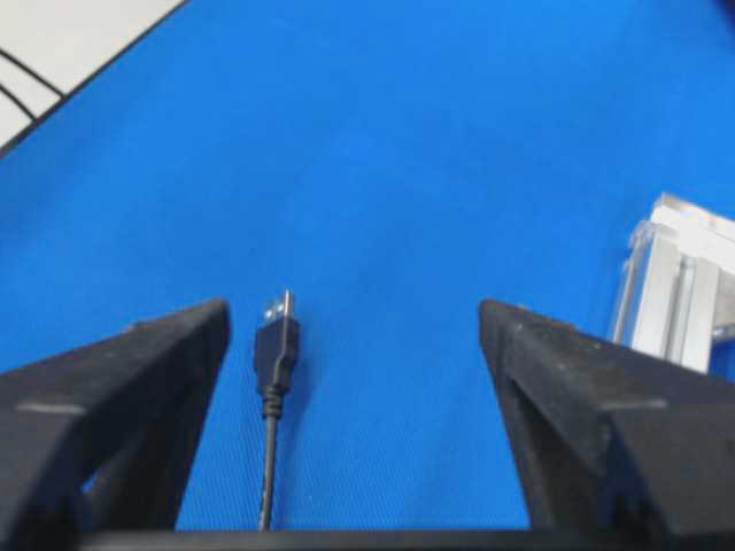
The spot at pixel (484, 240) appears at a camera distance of 32.1 centimetres.
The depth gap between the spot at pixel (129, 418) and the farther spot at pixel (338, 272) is 20.0 centimetres.
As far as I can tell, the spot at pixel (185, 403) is 12.8 centimetres from the camera.
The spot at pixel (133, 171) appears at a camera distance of 30.7 centimetres.
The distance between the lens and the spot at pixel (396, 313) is 28.8 centimetres.
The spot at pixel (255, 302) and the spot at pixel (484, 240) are 10.5 centimetres apart.
